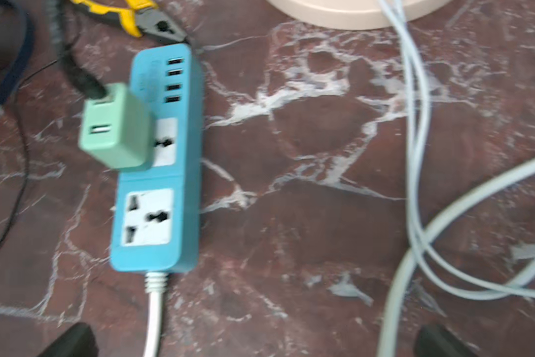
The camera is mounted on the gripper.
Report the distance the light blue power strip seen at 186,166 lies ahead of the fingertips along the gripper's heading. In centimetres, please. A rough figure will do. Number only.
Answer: 14
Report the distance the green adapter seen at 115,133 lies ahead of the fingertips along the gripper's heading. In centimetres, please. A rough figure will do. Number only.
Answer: 11
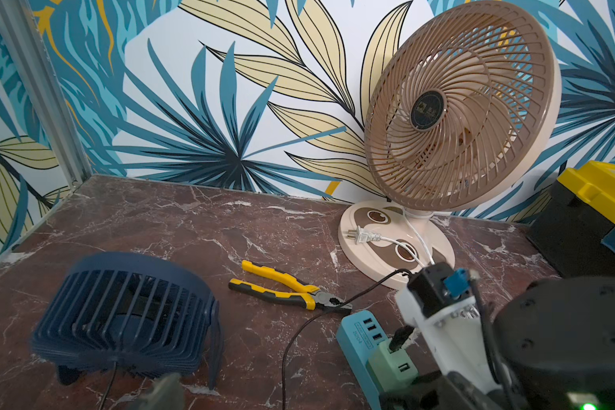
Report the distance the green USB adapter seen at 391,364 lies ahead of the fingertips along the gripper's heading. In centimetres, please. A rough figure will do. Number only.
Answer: 12
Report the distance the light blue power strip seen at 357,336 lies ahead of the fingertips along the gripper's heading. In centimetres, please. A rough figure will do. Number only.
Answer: 18
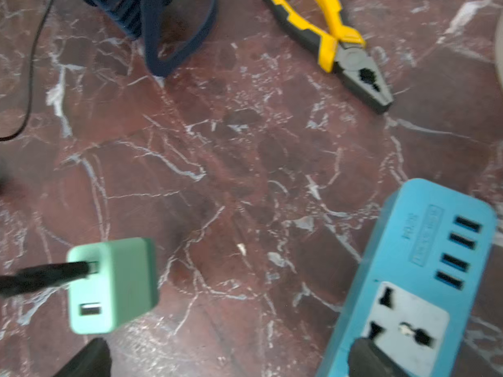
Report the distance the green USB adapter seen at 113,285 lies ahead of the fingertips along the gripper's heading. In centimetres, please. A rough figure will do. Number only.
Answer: 4
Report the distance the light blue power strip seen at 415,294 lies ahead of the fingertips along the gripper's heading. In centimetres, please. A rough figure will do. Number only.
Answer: 5
